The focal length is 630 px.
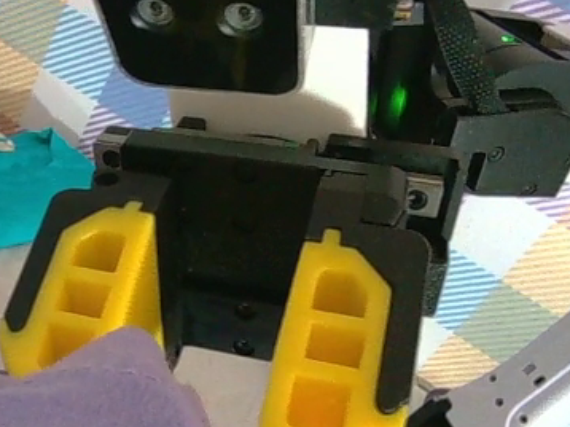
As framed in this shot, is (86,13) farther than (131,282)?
Yes

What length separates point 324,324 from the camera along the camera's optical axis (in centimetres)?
12.2

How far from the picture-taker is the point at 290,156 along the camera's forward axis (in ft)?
0.491

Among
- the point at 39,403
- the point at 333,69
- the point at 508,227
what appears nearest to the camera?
the point at 39,403

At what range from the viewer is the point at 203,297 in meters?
0.171

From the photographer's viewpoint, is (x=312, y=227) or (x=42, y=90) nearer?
(x=312, y=227)

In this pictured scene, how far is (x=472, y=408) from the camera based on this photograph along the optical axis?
0.446 metres

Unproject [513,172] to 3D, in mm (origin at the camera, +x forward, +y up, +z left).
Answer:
(239, 14, -82)

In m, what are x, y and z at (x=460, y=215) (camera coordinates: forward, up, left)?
(0.742, -0.003, -0.197)

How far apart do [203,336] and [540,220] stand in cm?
62.8

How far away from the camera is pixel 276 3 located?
0.115m

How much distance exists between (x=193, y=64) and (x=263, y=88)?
0.016 metres

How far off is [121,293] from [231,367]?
51.0 cm

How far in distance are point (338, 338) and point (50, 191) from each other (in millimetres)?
568

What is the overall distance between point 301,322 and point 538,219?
2.188ft

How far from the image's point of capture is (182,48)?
12.8cm

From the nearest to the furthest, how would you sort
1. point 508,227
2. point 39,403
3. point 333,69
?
point 39,403 → point 333,69 → point 508,227

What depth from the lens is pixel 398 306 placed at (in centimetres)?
12.4

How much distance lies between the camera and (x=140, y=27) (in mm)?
124

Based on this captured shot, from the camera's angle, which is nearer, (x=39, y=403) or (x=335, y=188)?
(x=39, y=403)

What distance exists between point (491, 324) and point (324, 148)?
669 millimetres

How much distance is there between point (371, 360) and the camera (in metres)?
0.117

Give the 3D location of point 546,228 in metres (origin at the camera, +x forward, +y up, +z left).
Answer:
(0.732, -0.017, -0.286)
